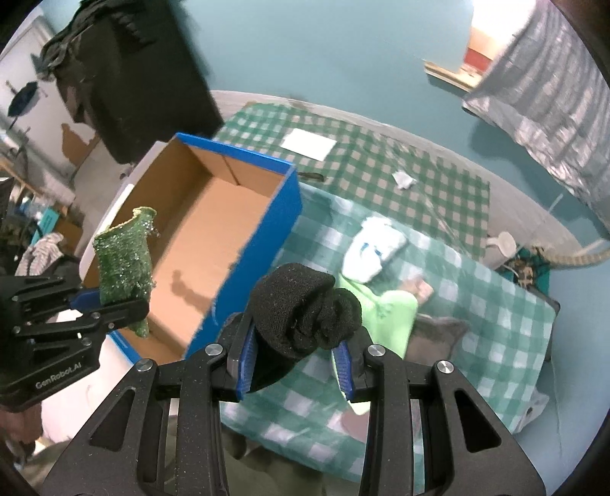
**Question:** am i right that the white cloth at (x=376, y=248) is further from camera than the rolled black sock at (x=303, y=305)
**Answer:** Yes

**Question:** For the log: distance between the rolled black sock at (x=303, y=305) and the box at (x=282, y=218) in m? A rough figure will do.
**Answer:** 0.22 m

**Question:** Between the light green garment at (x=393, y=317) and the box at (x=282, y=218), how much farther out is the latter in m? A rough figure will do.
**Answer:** 0.05 m

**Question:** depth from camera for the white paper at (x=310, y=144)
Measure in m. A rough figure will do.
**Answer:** 0.85 m

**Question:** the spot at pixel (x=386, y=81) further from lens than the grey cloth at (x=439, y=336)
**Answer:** Yes

